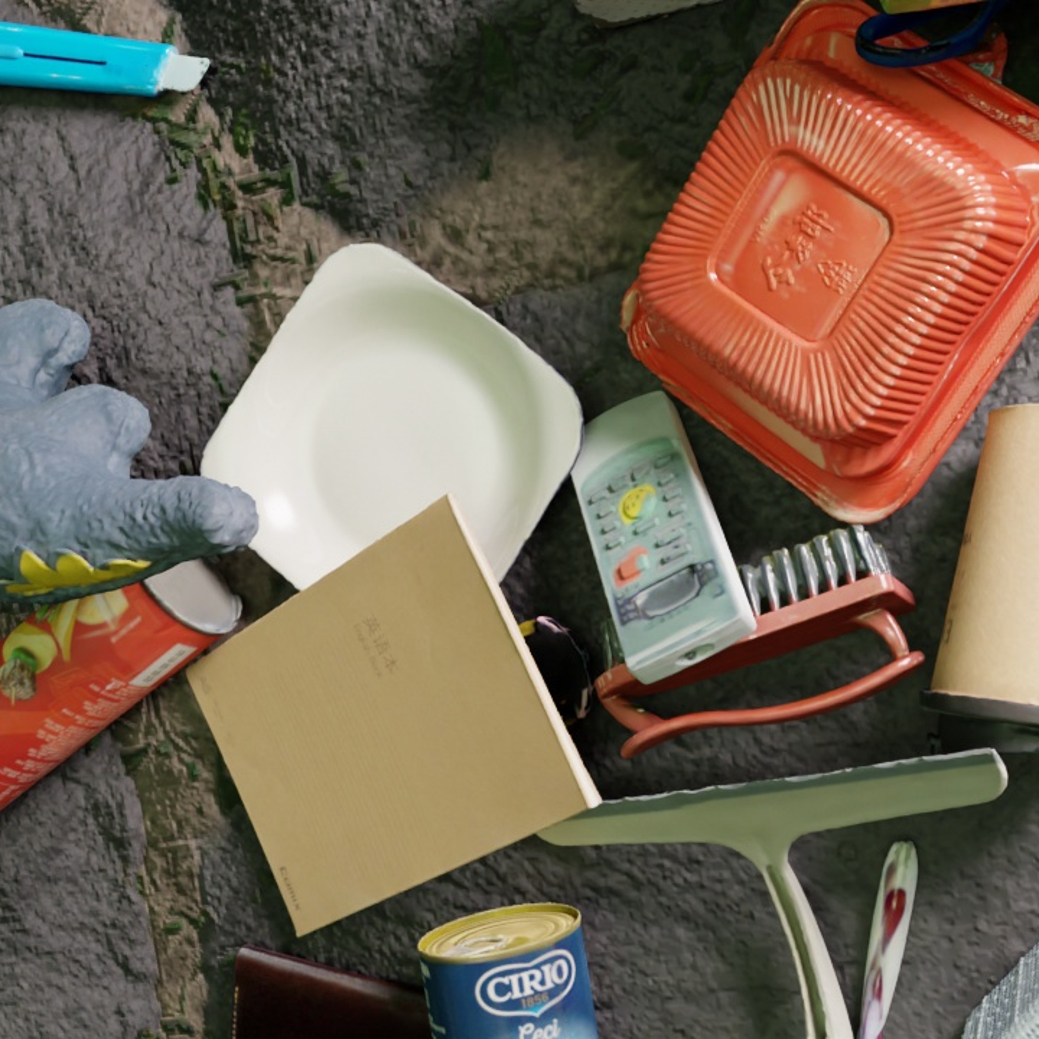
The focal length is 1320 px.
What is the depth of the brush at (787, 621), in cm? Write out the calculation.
Edge pixels: (601, 704), (910, 592)
Real size across the line of sight: about 14.4 cm
Size in the image = sqrt((910 - 601)^2 + (704 - 592)^2) = 329 px
Depth = focal length * real size / size in the image = 1320 * 14.4 / 329 = 57.8 cm
